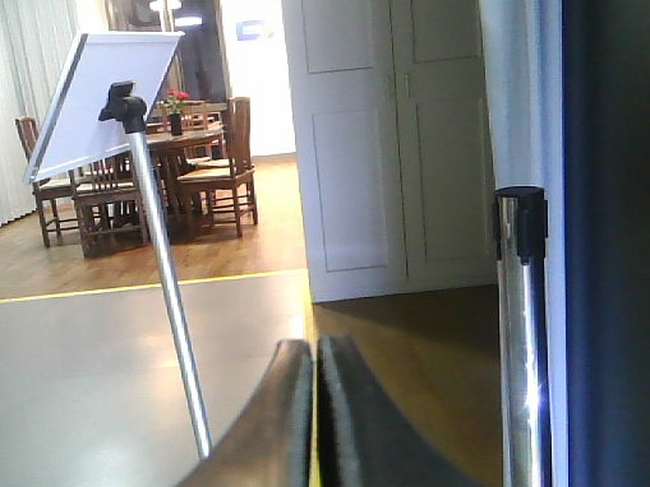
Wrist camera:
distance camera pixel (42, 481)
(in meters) Roughly 1.792 m.
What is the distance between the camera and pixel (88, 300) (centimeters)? Close to 319.0 cm.
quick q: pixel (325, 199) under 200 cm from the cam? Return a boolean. False
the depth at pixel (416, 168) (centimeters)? Somewhere near 285.2 cm.
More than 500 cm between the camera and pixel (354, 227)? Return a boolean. False
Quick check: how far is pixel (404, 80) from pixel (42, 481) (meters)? My estimate is 2.011 m.
